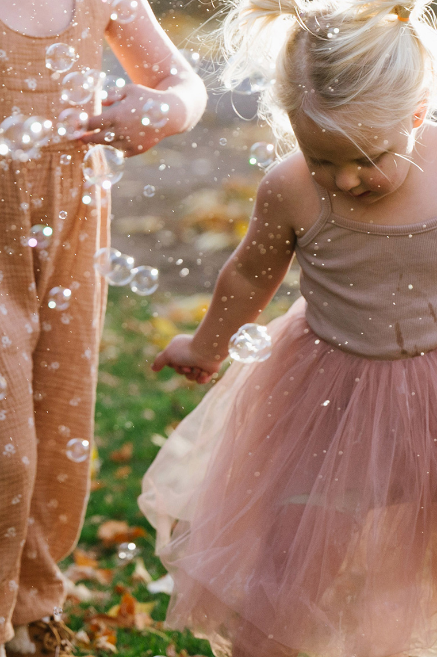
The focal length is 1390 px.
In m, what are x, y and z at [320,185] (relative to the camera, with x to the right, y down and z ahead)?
(0.18, -0.25, 2.43)

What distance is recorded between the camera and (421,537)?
8.02ft

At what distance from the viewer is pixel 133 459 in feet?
14.1

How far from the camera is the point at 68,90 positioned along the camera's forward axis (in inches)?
101

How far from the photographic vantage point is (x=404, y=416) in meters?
2.42

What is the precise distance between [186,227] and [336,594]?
421cm

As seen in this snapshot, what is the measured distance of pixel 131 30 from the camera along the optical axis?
8.71 ft

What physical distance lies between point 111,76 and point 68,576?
1.31 meters

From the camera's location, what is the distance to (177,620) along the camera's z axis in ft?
8.43

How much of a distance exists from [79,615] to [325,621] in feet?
3.60

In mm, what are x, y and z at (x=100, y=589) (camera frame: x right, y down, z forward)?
(-298, 658, 3567)

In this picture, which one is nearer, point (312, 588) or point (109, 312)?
point (312, 588)

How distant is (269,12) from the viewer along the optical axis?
7.93 ft

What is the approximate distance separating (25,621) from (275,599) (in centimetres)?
75

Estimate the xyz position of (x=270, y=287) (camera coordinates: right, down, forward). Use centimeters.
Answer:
(10, -8, 258)

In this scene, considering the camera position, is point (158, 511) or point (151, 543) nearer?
point (158, 511)

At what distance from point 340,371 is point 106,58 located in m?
1.73

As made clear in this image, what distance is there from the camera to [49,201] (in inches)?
103

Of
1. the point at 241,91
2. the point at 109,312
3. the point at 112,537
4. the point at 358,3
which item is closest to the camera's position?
the point at 358,3

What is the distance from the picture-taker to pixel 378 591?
244cm

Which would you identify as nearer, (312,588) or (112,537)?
(312,588)

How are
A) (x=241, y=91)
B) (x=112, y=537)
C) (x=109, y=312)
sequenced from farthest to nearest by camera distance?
(x=109, y=312) > (x=112, y=537) > (x=241, y=91)

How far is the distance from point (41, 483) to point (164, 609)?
684 mm
